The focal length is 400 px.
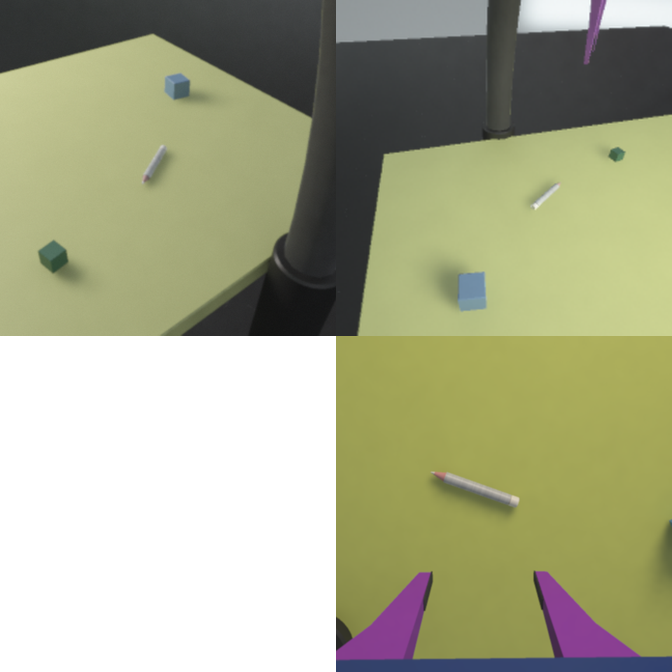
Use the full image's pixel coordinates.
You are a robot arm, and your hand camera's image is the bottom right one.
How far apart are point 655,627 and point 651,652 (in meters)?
0.034

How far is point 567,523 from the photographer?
0.448m

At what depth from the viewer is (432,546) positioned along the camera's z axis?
0.449 meters

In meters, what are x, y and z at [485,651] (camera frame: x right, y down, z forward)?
(-0.022, 0.177, 0.485)

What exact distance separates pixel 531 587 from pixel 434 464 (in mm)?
178

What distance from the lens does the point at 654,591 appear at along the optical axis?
0.473 metres

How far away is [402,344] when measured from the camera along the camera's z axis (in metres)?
0.394

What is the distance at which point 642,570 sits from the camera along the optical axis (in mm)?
466

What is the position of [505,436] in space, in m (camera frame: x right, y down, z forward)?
(0.002, -0.070, 0.421)

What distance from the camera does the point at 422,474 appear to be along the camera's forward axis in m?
0.428

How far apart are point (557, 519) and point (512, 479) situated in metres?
0.067

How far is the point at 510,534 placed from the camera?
449 millimetres

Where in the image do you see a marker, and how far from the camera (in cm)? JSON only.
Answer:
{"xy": [477, 488], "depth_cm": 42.2}

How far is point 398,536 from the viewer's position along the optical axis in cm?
44.4
